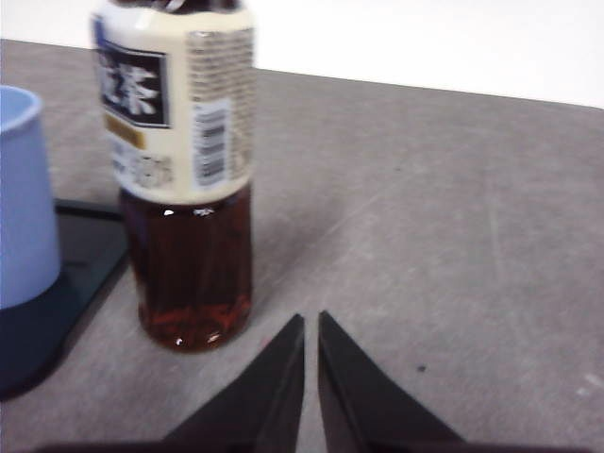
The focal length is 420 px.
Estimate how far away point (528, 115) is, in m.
0.623
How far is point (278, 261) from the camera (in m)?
0.308
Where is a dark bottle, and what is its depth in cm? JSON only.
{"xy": [184, 180], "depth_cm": 17.6}
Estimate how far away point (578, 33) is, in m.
0.609
